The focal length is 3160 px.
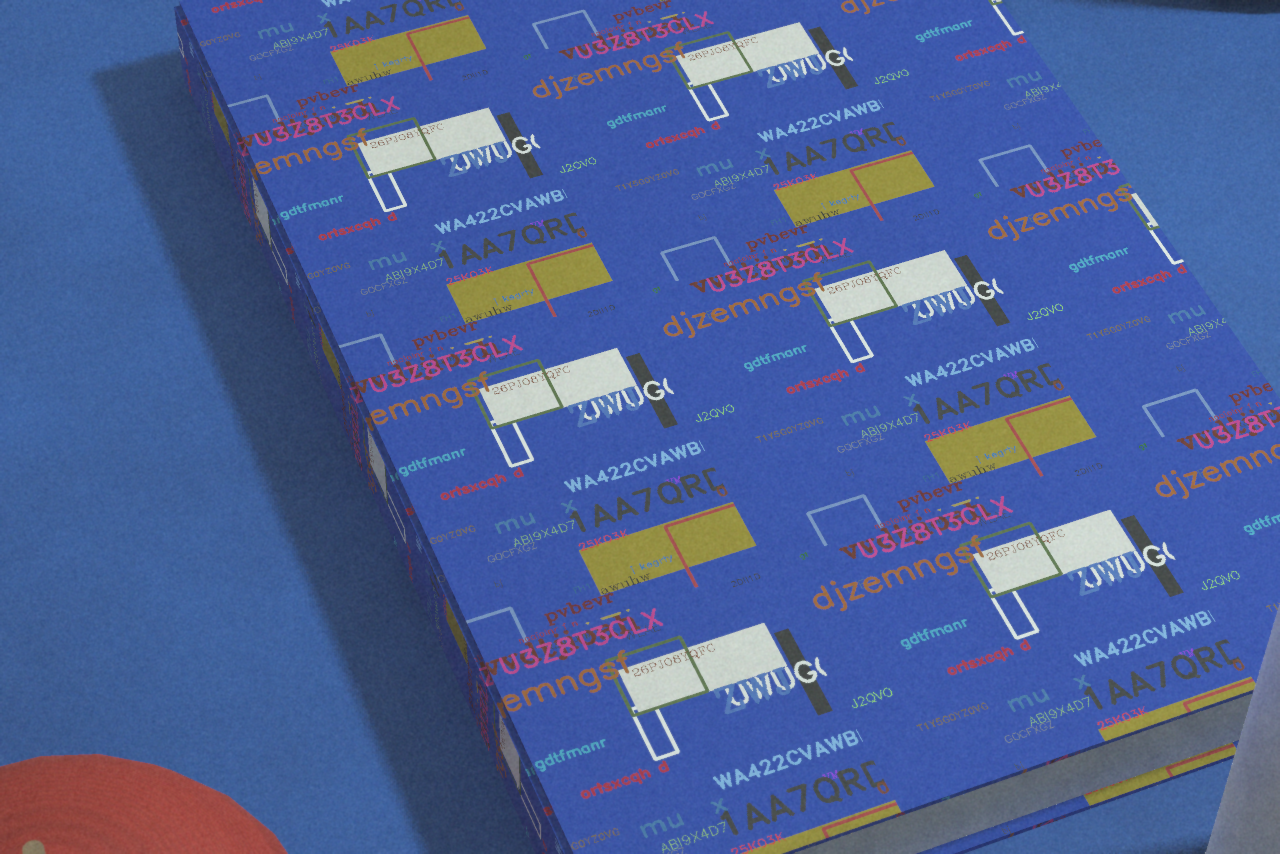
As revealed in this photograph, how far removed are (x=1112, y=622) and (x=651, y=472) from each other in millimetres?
71

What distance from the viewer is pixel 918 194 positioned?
50.8 cm

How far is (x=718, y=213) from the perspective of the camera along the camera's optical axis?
50.4cm

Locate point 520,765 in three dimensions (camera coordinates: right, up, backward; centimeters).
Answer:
(-1.7, -4.7, -44.0)

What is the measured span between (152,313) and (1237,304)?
17.7cm

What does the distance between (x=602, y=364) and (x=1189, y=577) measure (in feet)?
0.310

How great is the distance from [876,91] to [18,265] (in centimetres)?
14.4

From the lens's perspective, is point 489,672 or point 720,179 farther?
point 720,179

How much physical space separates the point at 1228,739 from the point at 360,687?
0.127 m

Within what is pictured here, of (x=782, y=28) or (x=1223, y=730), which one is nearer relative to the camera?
(x=1223, y=730)

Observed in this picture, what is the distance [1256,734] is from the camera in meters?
0.379

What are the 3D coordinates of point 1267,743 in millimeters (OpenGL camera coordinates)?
(74, -37, -373)

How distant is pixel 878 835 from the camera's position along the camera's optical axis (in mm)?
440

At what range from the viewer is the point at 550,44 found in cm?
52.8

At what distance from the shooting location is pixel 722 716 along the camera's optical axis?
17.42 inches

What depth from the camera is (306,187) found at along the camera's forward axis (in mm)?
506

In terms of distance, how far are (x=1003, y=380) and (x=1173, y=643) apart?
5.3 cm

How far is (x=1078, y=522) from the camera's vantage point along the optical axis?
466 millimetres

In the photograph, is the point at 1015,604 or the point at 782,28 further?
the point at 782,28

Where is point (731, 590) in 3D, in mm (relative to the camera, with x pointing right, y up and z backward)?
(13, -24, -457)

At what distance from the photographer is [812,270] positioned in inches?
19.55
